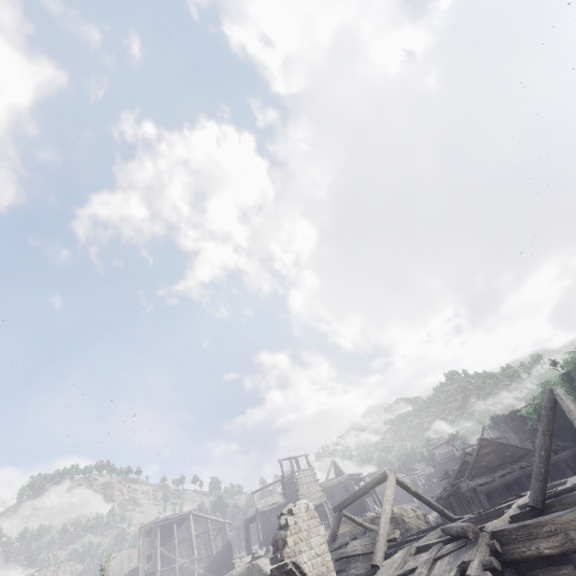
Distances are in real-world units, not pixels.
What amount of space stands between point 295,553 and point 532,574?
294 inches

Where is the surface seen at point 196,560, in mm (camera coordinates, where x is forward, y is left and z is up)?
(43013, 13014, -38996)

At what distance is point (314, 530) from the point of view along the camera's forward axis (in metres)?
12.7

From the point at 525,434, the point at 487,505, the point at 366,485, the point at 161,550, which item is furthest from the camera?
the point at 525,434

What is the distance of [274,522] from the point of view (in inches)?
1642

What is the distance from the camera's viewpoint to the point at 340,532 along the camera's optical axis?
17671 mm

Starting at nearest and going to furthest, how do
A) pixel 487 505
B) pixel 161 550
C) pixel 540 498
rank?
pixel 540 498 < pixel 487 505 < pixel 161 550

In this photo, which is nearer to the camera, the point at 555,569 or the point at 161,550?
the point at 555,569

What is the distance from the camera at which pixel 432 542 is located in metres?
13.0

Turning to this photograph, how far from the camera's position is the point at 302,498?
117 feet

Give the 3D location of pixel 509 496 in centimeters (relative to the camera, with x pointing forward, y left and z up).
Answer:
(3060, -2275, -2143)

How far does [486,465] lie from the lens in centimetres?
3296

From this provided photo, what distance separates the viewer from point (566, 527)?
28.5 ft

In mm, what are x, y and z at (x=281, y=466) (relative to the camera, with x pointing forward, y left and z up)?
(39748, 821, -23700)

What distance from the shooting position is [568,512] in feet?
28.8

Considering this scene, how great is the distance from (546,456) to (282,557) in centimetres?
1067

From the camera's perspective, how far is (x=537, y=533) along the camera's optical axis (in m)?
9.08

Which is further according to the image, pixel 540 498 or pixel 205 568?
pixel 205 568

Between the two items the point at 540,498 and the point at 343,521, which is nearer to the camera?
the point at 540,498

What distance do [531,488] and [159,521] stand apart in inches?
1960

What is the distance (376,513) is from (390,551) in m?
23.5

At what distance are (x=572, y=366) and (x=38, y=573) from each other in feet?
230

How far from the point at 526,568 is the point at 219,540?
4976 cm
